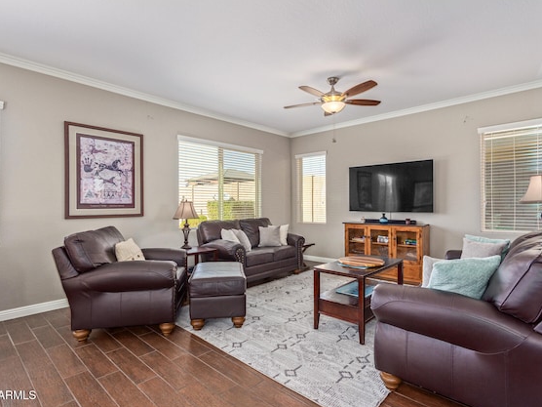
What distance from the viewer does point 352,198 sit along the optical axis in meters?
5.71

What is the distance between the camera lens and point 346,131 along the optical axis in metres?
5.91

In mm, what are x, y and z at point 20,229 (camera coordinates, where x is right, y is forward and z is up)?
(-2750, 3427, -292)

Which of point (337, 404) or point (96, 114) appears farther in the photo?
point (96, 114)

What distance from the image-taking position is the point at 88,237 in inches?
115

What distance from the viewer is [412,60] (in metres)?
3.32

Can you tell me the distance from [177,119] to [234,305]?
3.24 m

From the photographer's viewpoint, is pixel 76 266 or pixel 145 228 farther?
pixel 145 228

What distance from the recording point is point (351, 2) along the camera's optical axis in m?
2.40

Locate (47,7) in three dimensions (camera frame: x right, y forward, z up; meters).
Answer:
(-1.79, 2.51, 1.57)

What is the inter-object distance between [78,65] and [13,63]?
2.04ft

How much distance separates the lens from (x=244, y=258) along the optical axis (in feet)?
14.1

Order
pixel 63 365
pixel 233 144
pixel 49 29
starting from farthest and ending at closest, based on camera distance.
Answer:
1. pixel 233 144
2. pixel 49 29
3. pixel 63 365

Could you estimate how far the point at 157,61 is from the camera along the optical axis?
134 inches

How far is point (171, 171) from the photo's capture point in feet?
15.7

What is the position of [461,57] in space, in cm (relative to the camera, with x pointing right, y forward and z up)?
(206, 323, 157)

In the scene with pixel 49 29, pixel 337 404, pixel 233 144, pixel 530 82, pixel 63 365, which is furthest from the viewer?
pixel 233 144

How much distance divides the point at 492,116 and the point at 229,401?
4859 millimetres

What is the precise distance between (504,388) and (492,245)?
1703mm

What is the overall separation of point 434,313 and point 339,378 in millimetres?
854

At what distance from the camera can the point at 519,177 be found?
13.4ft

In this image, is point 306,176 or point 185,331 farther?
point 306,176

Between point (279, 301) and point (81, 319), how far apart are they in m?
2.08
